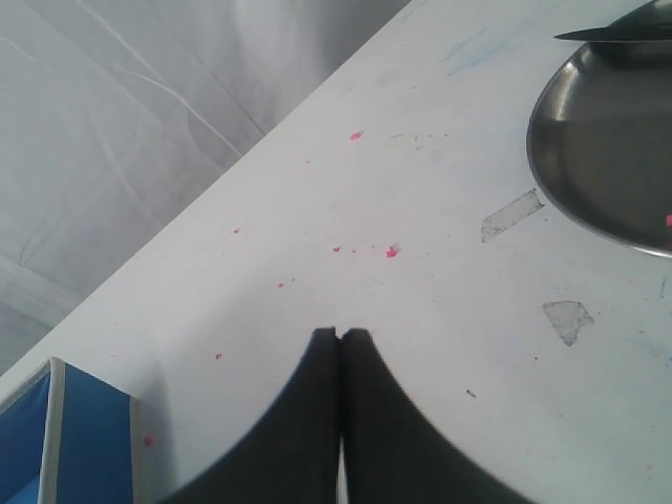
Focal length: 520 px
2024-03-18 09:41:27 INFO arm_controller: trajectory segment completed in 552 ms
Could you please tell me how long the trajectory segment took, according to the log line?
552 ms
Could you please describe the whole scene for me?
A whitish surface with pink specks and a few worn grey patches fills most of the view, and a grey floor is visible beyond its edge at the upper left. A round grey metal dish with a dark, pointed item over its edge sits on the right, and part of a blue box-like object is at the lower left. The dark fingers of a gripper reach in from the bottom.
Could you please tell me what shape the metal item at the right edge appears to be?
It appears to be round, with a curved rim, though part of it is out of view.
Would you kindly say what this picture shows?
It shows a pale, marked work surface with a dark round metal dish on the right, part of a blue object at the lower left, and dark gripper fingers at the bottom.
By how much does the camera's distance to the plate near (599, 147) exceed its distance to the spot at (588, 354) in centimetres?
8.5 centimetres
